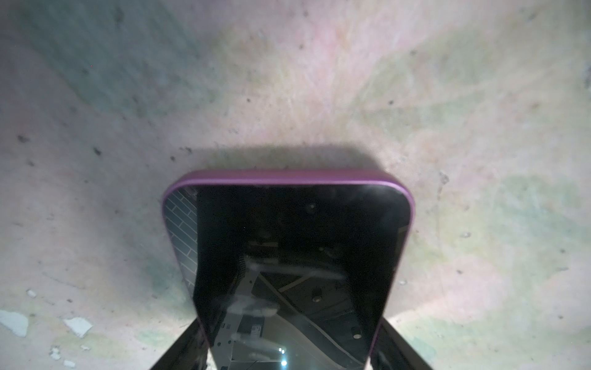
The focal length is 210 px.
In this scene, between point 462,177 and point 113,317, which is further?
point 113,317

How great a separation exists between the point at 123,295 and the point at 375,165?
0.375 ft

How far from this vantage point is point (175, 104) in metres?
0.056

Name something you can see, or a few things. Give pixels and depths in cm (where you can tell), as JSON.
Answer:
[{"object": "purple case", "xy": [289, 178]}, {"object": "floral-printed table", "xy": [319, 80], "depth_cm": 5.2}]

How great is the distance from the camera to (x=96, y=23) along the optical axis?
1.92 inches

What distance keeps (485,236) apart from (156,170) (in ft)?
0.365

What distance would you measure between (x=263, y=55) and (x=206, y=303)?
0.076 metres

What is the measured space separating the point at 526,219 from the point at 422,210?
3.4 cm

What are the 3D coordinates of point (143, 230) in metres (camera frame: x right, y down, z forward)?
(-0.053, 0.011, 0.075)

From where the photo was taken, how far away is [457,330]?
0.094 m

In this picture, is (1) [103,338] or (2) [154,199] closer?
(2) [154,199]

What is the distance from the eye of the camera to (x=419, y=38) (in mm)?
48

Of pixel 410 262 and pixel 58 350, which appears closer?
pixel 410 262

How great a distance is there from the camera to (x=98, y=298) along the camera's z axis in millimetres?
93

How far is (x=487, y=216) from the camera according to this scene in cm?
6.7

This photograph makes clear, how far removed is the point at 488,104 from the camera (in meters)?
0.053

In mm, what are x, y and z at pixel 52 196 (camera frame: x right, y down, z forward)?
(-80, -1, 70)

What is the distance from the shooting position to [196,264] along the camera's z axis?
2.70 inches
